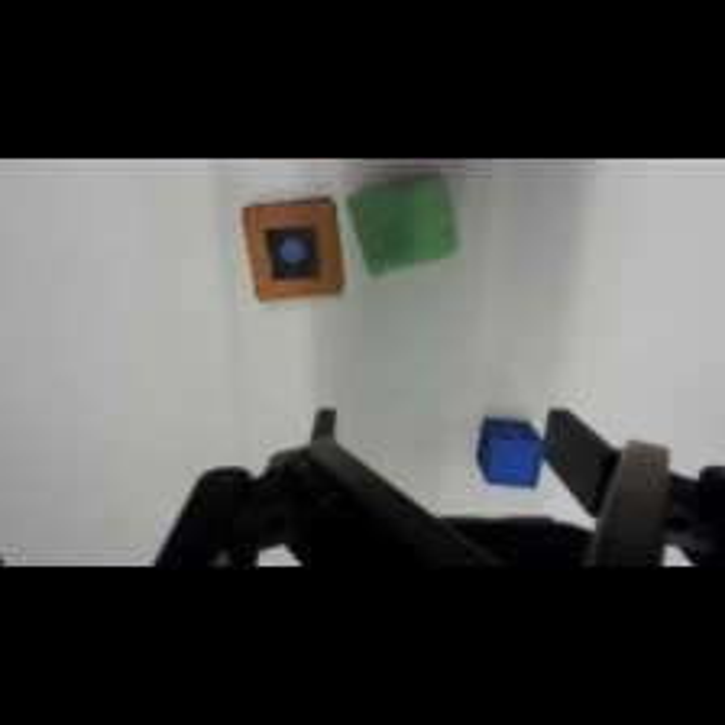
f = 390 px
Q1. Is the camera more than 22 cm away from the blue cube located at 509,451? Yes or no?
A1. yes

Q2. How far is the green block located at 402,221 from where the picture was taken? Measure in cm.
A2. 36.9 cm

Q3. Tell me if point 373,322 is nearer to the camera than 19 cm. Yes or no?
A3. no

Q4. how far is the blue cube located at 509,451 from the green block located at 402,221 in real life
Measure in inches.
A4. 10.6 in

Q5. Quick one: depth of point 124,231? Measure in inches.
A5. 16.4 in

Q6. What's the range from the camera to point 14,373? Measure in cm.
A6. 46.3 cm

